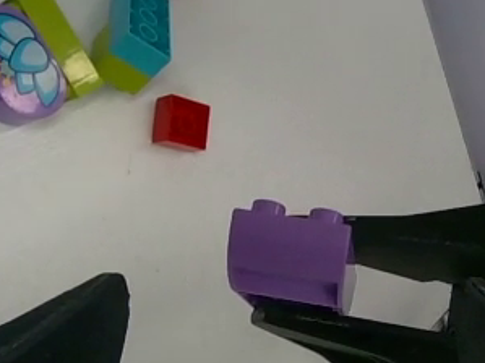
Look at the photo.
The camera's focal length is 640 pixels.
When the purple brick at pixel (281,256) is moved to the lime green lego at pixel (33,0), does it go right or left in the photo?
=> left
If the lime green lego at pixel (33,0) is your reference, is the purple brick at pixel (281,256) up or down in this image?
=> down
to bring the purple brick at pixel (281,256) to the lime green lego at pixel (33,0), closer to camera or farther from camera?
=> farther
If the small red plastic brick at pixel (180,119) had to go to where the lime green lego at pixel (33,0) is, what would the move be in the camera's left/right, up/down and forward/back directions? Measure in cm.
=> left 6.5 cm; up 5.2 cm; back 7.8 cm
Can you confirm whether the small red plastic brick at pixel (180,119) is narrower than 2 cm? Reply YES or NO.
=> NO
